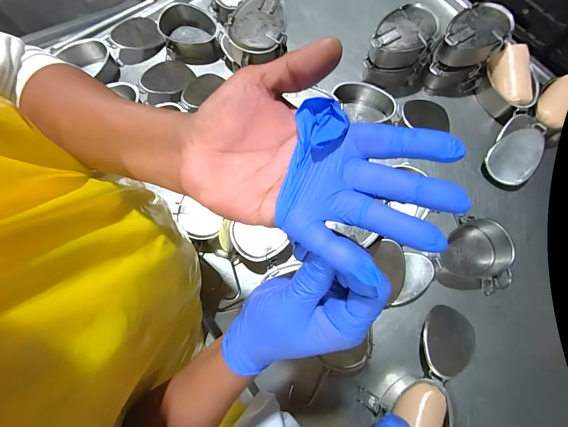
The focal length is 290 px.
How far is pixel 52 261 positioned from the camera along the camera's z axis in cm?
20.8

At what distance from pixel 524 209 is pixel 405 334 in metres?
0.44

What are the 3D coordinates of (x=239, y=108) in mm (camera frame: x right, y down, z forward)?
(-31, -72, 204)

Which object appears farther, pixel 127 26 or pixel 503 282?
pixel 127 26

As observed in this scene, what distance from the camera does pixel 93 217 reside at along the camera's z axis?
0.28 metres

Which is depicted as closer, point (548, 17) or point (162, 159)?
point (162, 159)

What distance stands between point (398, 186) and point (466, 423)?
2.205ft

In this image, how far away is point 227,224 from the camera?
645mm

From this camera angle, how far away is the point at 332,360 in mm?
587

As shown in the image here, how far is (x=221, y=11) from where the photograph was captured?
32.58 inches

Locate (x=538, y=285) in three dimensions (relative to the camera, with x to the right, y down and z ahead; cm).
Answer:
(56.4, 15.8, 65.3)

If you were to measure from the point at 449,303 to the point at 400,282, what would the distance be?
13.3cm

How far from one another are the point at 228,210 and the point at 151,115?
113mm

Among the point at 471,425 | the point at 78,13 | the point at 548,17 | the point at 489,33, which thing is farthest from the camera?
the point at 78,13

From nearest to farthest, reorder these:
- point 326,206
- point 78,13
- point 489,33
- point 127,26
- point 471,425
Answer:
point 326,206 < point 471,425 < point 489,33 < point 127,26 < point 78,13

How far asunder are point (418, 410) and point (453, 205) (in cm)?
53.8

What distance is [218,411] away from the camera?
0.27 metres

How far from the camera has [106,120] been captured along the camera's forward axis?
25.9cm

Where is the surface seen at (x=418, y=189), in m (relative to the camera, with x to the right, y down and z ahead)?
(0.085, -0.015, 0.187)

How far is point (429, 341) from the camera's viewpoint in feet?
2.05

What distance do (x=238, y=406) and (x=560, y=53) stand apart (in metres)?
1.74

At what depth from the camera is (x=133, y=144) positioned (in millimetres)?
250
